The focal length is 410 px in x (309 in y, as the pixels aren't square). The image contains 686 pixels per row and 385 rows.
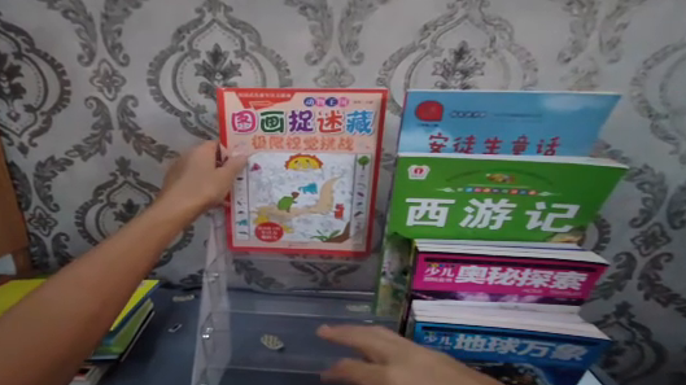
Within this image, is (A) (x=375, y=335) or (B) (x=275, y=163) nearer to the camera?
(A) (x=375, y=335)

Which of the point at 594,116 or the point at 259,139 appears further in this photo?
the point at 259,139

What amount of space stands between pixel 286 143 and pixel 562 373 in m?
0.38

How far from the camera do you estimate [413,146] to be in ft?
1.26

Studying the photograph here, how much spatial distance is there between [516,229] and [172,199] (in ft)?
0.99

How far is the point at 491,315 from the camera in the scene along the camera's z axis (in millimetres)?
353

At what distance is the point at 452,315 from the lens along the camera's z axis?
347mm

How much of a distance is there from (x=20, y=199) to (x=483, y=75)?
32.39 inches

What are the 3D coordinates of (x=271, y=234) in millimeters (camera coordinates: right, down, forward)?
(-84, 65, 460)

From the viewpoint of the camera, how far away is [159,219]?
302mm

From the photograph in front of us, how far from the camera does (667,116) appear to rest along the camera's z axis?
67.2 cm

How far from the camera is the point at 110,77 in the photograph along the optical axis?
621 millimetres

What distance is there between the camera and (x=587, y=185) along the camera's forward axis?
1.175 ft

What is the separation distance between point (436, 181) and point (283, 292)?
496 mm

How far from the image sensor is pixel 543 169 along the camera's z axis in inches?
13.78

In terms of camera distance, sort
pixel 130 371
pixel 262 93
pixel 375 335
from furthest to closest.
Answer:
pixel 130 371
pixel 262 93
pixel 375 335

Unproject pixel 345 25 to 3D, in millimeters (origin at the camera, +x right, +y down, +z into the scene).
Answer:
(-1, -306, 607)

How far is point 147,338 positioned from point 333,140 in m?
0.46

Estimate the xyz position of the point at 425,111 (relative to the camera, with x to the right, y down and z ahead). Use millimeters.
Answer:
(68, -90, 372)

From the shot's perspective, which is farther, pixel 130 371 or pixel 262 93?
pixel 130 371

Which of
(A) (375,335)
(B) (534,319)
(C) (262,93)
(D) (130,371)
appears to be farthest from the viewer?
(D) (130,371)

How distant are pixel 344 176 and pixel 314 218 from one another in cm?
7.1

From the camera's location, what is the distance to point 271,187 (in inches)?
17.50
